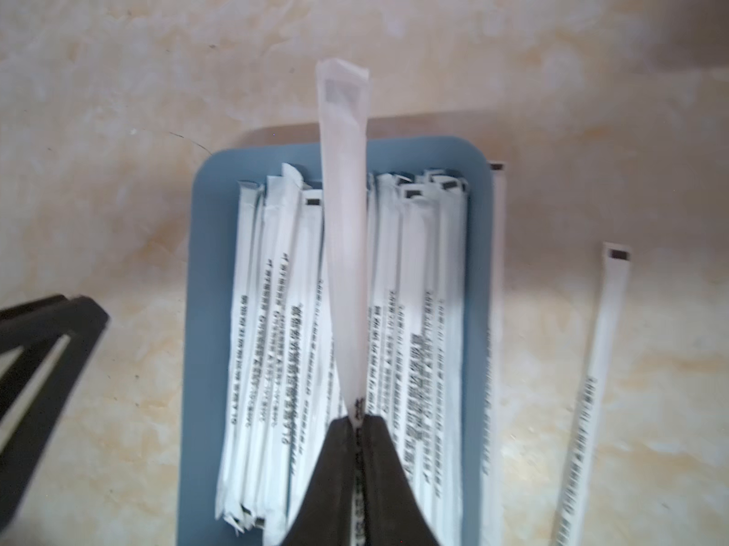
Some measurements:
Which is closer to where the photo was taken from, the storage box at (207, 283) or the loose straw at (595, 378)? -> The loose straw.
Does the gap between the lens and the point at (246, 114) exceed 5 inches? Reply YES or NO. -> YES.
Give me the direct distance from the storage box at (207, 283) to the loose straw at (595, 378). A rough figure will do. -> 10 inches.
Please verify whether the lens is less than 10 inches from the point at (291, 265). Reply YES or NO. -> YES.
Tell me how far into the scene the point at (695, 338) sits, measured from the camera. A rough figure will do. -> 7 inches.
